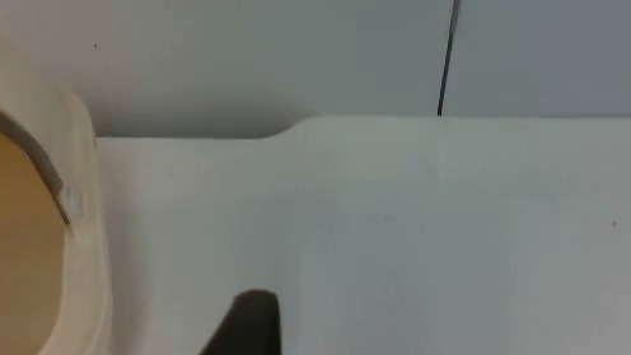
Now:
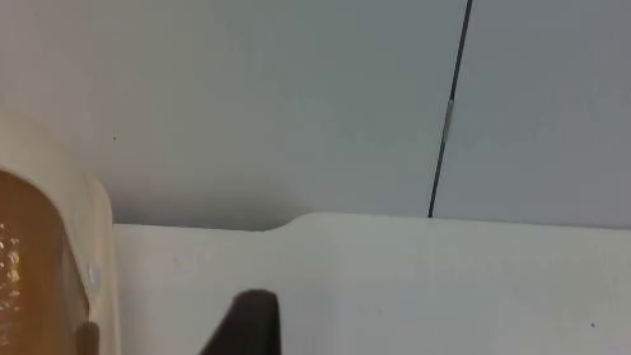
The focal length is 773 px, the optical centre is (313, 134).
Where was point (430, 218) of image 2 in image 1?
[439, 116]
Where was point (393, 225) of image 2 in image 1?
[399, 126]
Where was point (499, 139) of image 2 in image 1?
[512, 28]
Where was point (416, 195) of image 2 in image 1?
[423, 93]
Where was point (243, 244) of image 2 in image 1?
[241, 154]
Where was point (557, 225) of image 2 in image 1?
[574, 117]
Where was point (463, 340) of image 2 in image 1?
[477, 243]
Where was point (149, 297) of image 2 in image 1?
[144, 213]
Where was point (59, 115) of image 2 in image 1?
[30, 24]
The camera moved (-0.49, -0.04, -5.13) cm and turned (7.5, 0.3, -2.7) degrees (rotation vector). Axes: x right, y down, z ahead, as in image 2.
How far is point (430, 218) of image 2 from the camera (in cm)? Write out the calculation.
In image 1: (439, 116)
Lens distortion: small
With the camera's turn undone = (439, 116) rotated by (-7.5, -0.3, 2.7) degrees = (434, 223)
Disparity in y = 223 - 218 = 5 px, too small to triangulate
Depth: about 77.3 cm
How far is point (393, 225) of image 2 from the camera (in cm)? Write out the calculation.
In image 1: (399, 126)
Lens distortion: small
With the camera's turn undone = (399, 126) rotated by (-7.5, -0.3, 2.7) degrees = (393, 232)
Disparity in y = 232 - 225 = 7 px, too small to triangulate
Depth: about 76.6 cm
